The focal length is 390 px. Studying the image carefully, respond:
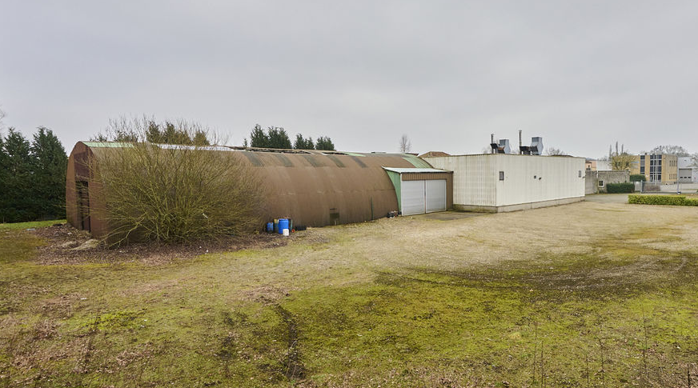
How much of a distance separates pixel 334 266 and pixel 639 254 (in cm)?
869

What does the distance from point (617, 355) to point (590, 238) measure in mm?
9855

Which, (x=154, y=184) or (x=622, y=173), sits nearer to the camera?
(x=154, y=184)

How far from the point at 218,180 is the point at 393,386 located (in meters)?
10.7

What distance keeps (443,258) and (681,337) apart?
20.7 ft

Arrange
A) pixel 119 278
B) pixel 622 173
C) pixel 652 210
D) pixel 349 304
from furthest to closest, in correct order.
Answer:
pixel 622 173 → pixel 652 210 → pixel 119 278 → pixel 349 304

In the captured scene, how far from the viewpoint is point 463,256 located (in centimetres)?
1084

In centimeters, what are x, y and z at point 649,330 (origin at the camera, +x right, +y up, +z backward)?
(444, -202, -502)

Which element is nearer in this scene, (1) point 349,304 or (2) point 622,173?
(1) point 349,304

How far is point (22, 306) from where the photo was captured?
8022mm

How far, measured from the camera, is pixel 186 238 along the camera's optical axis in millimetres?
13160

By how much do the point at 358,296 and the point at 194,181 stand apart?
7736 mm

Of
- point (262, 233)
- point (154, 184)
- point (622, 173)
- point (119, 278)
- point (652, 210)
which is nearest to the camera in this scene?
point (119, 278)

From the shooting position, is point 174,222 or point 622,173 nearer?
point 174,222

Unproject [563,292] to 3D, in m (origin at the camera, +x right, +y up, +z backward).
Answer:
(4.28, -1.96, -7.05)

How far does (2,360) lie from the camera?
5.67 meters

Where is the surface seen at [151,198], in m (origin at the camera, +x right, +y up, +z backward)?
(-5.83, -0.16, -12.70)

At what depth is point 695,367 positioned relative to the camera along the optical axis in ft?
13.0

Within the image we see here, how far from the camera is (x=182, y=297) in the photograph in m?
8.15

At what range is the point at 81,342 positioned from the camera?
6.15 meters

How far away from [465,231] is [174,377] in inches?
492

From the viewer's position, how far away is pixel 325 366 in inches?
191

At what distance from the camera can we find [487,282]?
26.6 ft
